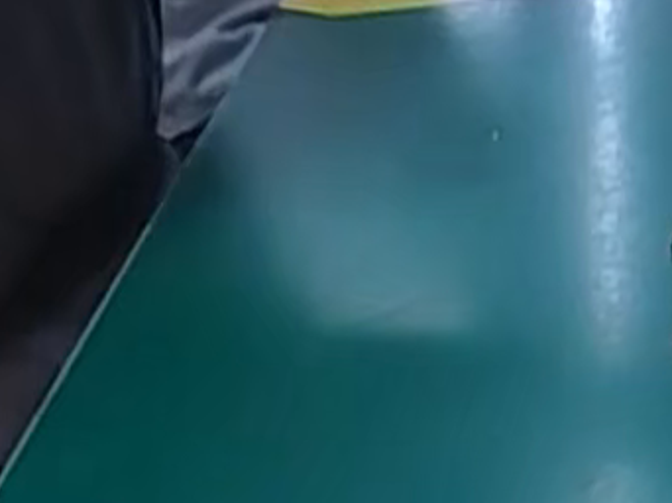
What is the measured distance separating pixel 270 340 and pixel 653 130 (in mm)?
446

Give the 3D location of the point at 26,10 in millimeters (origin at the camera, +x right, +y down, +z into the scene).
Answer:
(-109, -84, 499)

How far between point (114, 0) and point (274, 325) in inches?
6.42

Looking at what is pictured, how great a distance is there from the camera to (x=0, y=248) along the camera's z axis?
1.884 ft

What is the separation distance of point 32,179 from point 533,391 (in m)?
0.245

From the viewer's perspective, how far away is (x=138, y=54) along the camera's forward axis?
0.542 m

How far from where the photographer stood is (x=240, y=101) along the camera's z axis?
1.181m

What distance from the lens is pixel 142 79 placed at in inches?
21.50

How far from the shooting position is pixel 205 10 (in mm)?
1253

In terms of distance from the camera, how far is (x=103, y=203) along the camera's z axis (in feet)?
1.929

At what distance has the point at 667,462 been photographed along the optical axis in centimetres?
40.4

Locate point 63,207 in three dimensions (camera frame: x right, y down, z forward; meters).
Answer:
(-0.116, -0.018, 0.591)

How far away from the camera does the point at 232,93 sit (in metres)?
1.177

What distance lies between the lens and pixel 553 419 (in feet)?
1.433

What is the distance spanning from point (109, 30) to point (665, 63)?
1.141 feet

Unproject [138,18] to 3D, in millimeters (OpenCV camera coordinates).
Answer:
(-77, -91, 551)
